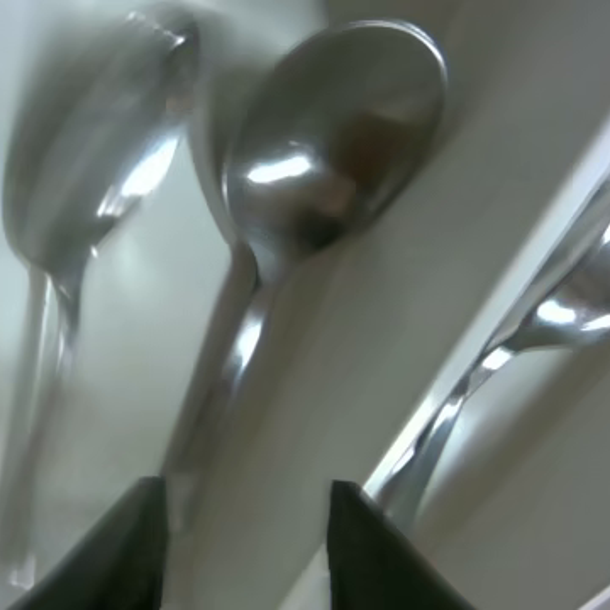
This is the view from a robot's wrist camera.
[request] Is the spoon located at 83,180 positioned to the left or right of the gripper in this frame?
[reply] Left, as far as I can tell.
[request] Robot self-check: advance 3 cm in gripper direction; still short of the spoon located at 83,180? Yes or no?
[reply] Yes
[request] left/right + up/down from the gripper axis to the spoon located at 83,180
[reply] It's 3.9 cm to the left and 4.3 cm up.
